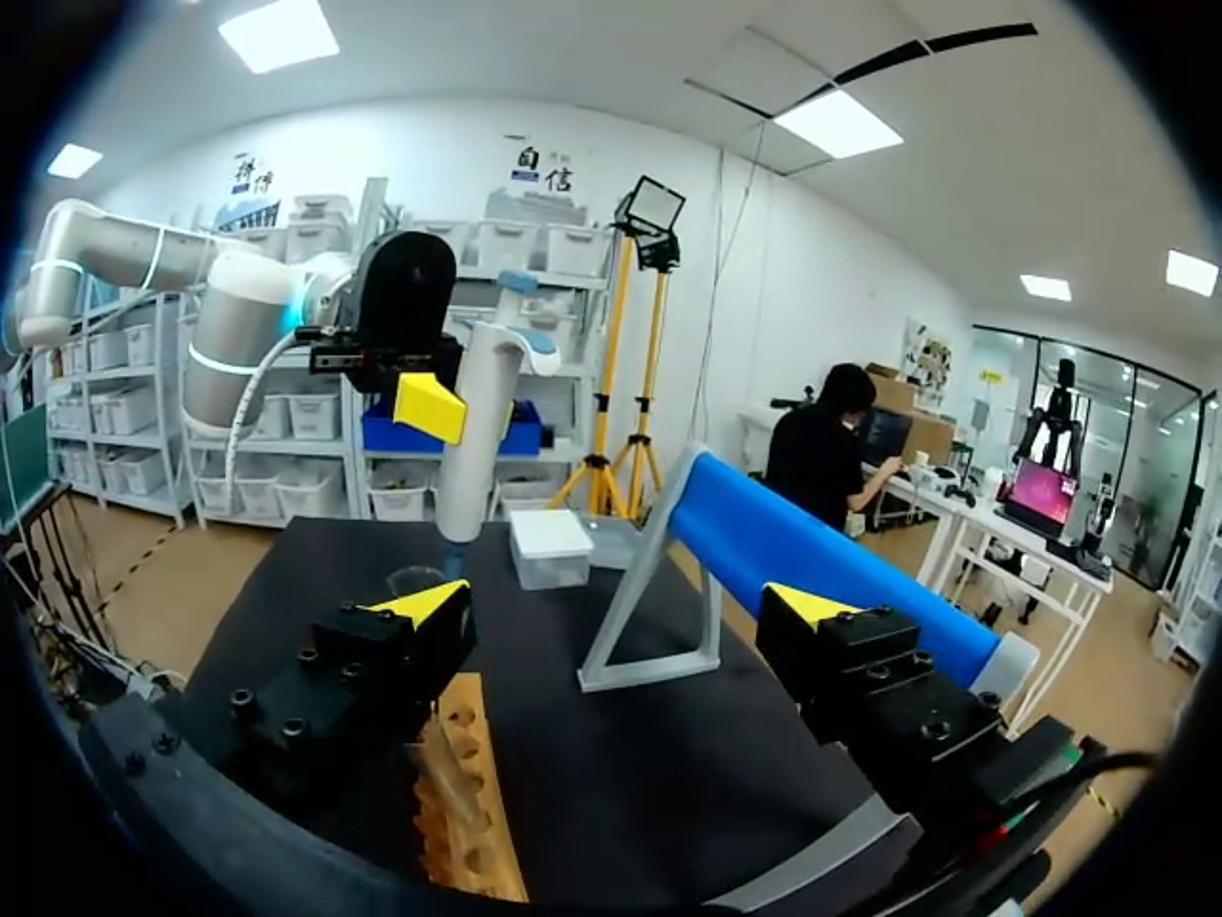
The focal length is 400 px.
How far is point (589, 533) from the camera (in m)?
0.67
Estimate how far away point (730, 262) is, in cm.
247.4
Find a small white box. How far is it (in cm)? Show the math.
Position in the image: (548, 543)
Endpoints: (512, 550), (590, 550)
Apparent size = 590 - 512 = 78 px
True size ≈ 10.9 cm
Depth = focal length · true size / apparent size = 400 · 10.9 / 78 = 55.9 cm
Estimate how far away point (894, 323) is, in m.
3.16
